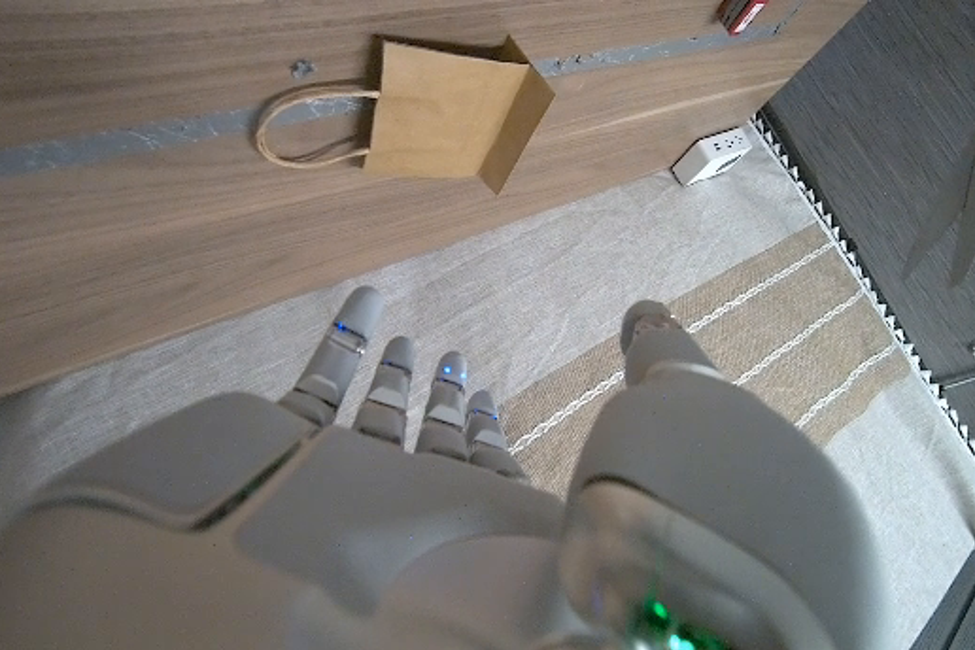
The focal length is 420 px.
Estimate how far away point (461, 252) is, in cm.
61.6
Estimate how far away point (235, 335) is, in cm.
48.0
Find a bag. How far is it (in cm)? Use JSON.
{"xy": [463, 102], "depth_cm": 33.7}
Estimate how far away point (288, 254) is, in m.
0.432
